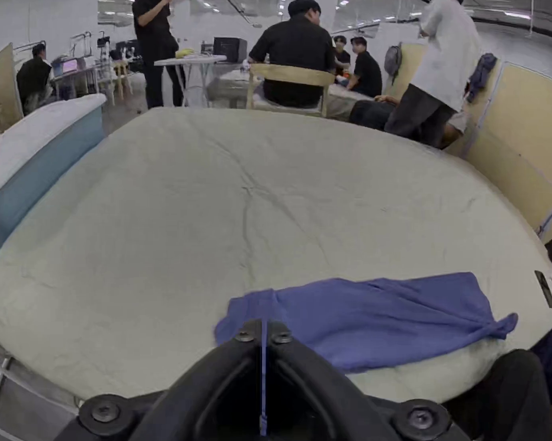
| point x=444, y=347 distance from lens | 26.4 cm |
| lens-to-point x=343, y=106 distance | 189.1 cm |
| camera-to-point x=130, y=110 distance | 251.9 cm |
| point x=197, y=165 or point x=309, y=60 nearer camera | point x=197, y=165 |
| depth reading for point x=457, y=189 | 73.9 cm |
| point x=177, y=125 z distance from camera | 77.8 cm |
